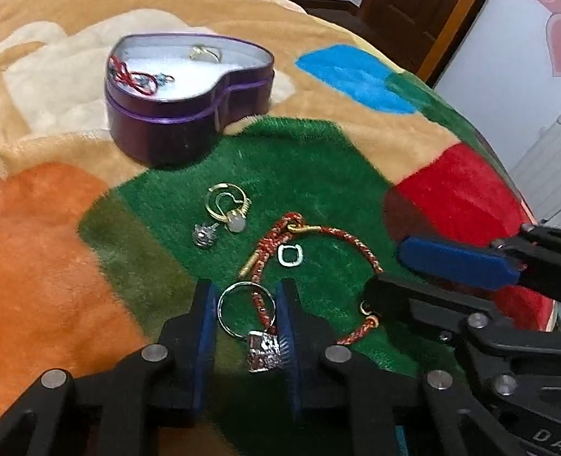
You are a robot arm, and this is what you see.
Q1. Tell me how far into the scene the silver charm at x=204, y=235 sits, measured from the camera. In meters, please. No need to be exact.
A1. 0.14

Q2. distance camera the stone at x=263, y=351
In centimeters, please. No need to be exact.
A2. 11

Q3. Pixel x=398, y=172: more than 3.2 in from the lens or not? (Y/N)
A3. Y

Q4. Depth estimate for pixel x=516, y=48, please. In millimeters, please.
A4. 761

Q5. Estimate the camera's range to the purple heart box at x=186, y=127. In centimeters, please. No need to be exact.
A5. 14

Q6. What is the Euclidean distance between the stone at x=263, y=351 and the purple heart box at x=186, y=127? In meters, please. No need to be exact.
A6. 0.10

